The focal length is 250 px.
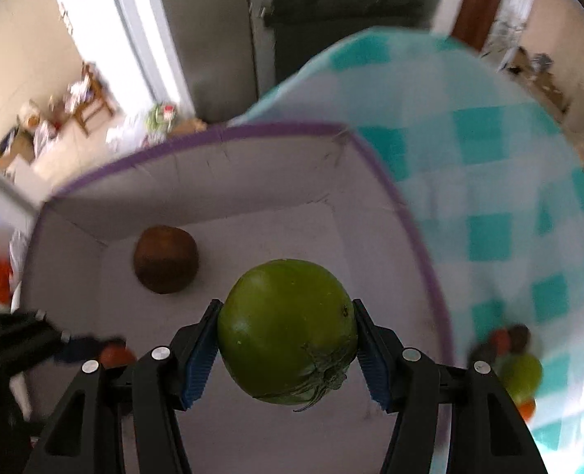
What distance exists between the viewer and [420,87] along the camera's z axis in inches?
6.26

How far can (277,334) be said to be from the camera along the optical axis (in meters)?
0.081

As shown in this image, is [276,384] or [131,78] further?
[131,78]

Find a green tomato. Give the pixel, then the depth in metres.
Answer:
(287,331), 0.081 metres

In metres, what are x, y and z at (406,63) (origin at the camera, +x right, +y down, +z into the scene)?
(0.089, -0.133, 0.146)

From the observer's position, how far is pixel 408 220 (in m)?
0.151

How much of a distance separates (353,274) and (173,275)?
168mm

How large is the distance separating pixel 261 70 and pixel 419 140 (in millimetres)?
413

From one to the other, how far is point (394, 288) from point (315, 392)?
117 millimetres

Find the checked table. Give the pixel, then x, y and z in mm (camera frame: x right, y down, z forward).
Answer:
[489,183], at (198, -54, 192)

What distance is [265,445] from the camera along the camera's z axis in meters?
0.179

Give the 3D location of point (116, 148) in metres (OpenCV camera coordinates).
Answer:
(-1.111, -0.574, 1.257)

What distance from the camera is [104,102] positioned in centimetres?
130.9

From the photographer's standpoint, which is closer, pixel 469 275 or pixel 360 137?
pixel 360 137

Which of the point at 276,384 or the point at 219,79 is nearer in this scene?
the point at 276,384

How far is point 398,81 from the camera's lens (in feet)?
0.521

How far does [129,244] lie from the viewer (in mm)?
255

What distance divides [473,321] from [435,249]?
0.342 feet

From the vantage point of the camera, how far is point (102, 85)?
1.214m
